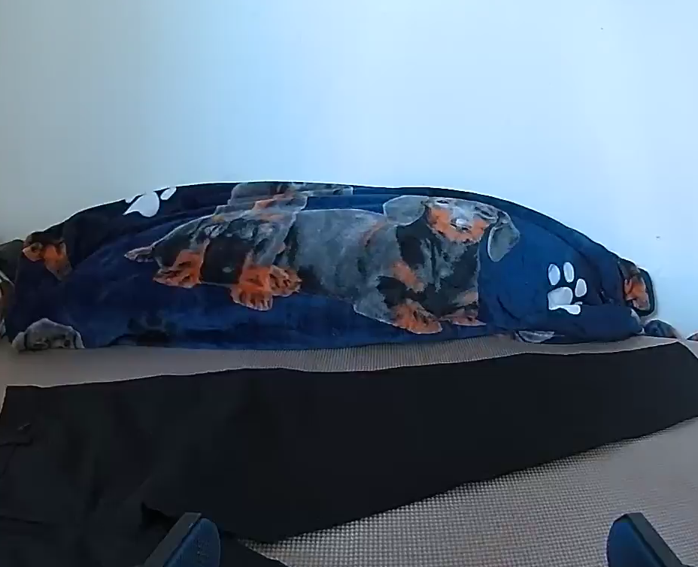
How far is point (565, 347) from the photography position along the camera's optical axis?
0.52 m

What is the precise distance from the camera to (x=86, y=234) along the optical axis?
0.60 m

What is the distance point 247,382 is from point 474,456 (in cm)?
21.9

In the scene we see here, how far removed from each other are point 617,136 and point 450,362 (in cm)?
40.5

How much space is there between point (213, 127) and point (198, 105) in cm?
4.2

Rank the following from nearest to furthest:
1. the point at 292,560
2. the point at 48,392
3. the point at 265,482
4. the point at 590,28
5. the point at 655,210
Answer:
the point at 292,560 < the point at 265,482 < the point at 48,392 < the point at 590,28 < the point at 655,210

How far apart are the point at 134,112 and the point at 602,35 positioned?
66.7cm

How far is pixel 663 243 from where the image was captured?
0.58 meters

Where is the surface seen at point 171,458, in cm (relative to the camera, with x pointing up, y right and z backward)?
(-12.8, -14.3, -32.4)

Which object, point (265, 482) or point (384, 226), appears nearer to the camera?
point (265, 482)

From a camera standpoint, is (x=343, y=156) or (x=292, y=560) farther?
(x=343, y=156)

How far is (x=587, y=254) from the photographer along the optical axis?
55.9 cm

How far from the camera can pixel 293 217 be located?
0.54 meters

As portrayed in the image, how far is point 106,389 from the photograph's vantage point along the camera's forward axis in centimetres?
42.9

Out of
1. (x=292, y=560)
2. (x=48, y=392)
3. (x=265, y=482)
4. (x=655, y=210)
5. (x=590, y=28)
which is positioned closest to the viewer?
(x=292, y=560)

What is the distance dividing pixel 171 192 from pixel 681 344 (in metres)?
0.74

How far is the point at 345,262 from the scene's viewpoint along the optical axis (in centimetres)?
48.7

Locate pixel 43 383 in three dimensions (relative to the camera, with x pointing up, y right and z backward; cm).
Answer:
(-9.6, -37.5, -46.3)

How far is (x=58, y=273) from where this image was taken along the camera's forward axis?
22.23 inches

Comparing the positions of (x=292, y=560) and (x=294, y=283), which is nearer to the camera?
(x=292, y=560)

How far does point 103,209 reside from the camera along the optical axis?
632 mm

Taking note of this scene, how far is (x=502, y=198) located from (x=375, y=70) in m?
0.24

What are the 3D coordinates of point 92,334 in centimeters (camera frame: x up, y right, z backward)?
(-4.7, -33.2, -52.8)
